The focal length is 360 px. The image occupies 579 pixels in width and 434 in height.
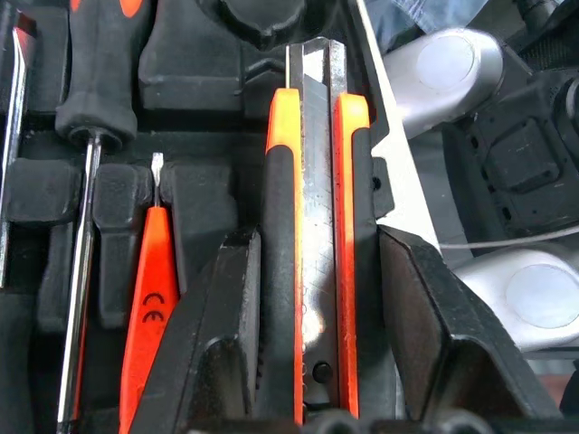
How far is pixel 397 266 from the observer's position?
0.275 feet

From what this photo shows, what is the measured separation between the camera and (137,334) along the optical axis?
0.097 metres

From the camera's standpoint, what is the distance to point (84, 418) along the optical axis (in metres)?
0.095

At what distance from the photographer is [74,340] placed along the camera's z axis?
0.317 ft

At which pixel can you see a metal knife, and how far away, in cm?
(318,217), 10.3 cm

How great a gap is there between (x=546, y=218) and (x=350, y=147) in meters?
0.296

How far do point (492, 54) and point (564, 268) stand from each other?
0.660 feet

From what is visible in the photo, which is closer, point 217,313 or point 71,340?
point 217,313

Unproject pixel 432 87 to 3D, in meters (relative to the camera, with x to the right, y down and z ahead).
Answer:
(0.138, -0.127, 0.343)

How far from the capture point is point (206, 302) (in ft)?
0.226

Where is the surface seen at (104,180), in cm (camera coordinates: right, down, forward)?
(-5.6, -1.1, 10.7)

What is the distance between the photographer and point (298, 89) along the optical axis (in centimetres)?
11.9

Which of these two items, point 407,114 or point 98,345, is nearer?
point 98,345

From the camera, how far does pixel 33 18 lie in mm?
126

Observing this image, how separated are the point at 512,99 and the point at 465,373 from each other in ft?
1.141

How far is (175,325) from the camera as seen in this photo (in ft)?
0.217

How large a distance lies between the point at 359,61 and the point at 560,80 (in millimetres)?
281

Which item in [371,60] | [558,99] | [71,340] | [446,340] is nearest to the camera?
[446,340]
